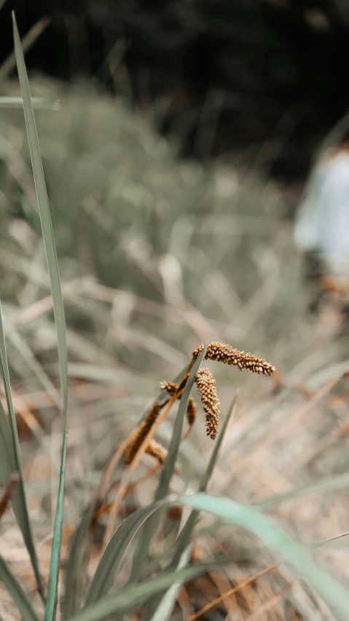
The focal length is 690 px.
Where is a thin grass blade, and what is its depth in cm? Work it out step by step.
Location: (165, 471)
Edge pixels: (135, 580), (202, 349)
Size in the image = √((202 − 135)² + (580 − 349)²) = 241 px
Physical size ≈ 11.7 cm
Distance from the camera = focal length × physical size / size in the image = 690 × 11.7 / 241 = 33.5 cm
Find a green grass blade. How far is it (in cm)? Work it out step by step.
Location: (56, 306)
Edge pixels: (12, 14), (52, 616)
Size in the image = √((52 − 12)² + (616 − 14)²) = 603 px
Physical size ≈ 26.9 cm
Distance from the camera = focal length × physical size / size in the image = 690 × 26.9 / 603 = 30.8 cm
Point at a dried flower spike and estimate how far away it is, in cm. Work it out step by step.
Location: (236, 358)
Edge pixels: (198, 347), (275, 369)
Size in the image = √((275 − 198)² + (369 − 347)²) = 80 px
Physical size ≈ 3.3 cm
Distance from the camera = focal length × physical size / size in the image = 690 × 3.3 / 80 = 28.5 cm
